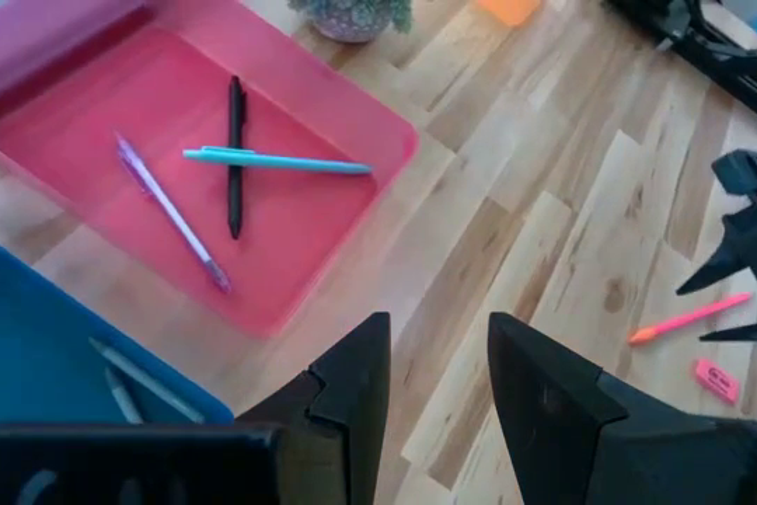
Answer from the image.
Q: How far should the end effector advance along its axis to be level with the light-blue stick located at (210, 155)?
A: about 24 cm
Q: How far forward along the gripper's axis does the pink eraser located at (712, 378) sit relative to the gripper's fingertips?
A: about 26 cm
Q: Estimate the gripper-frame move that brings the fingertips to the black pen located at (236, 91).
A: left: 15 cm / up: 6 cm / forward: 30 cm
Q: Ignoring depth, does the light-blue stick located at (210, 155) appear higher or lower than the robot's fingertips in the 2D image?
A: higher
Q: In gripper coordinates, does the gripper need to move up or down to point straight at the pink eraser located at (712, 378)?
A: down
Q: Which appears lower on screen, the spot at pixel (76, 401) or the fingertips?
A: the spot at pixel (76, 401)
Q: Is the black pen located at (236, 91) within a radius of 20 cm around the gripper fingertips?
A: no
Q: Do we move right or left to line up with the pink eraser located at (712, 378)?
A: right
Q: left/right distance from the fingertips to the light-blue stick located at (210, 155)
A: left: 15 cm
